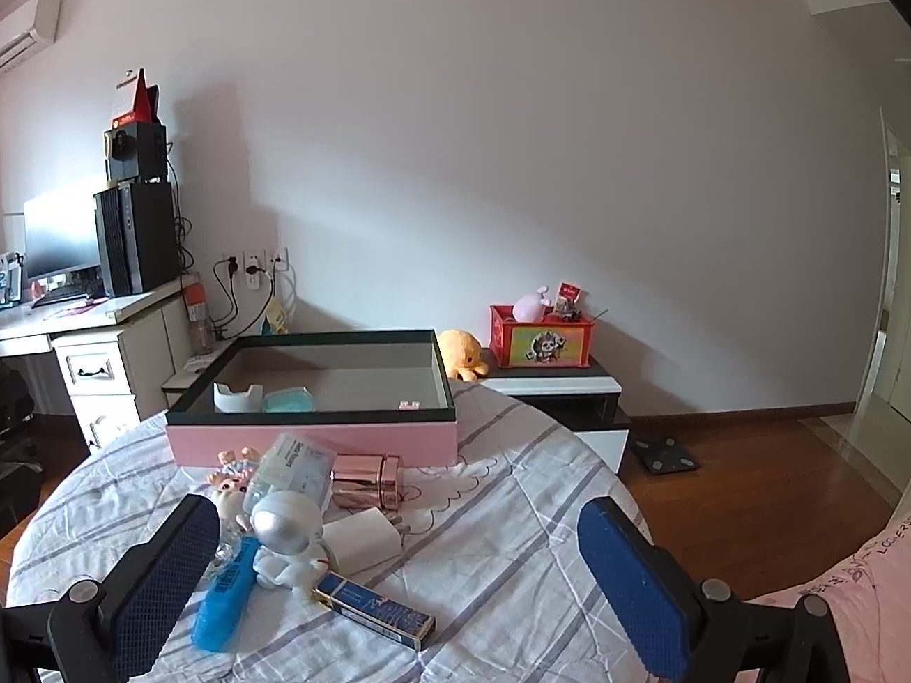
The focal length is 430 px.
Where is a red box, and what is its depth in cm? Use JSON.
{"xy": [552, 343], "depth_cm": 134.1}
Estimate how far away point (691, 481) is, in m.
1.331
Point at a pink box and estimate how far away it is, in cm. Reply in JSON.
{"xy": [366, 384], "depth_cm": 54.8}
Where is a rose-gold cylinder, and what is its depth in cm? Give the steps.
Location: (362, 481)
Endpoints: (332, 480), (398, 483)
Apparent size = sqrt((398 - 332)**2 + (483 - 480)**2) = 66 px
Real size ~ 5.2 cm
Distance from the camera = focal length * real size / apparent size = 430 * 5.2 / 66 = 33.9 cm
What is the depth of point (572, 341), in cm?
133.7
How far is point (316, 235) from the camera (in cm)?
143.0
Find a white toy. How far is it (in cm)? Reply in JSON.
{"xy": [285, 519], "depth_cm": 24.7}
